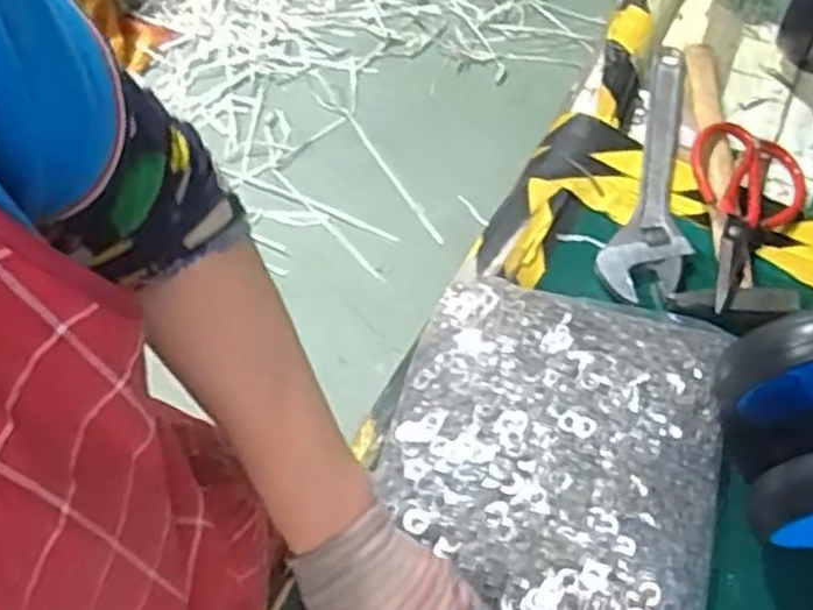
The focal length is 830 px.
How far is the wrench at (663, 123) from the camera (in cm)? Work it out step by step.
Opposite edges: (680, 53), (611, 293)
Actual span parallel to the image plane: about 21.5 cm
Apparent span = sqrt((680 - 611)^2 + (293 - 53)^2) = 250 px
Depth = focal length * actual span / apparent span = 830 * 21.5 / 250 = 71.4 cm
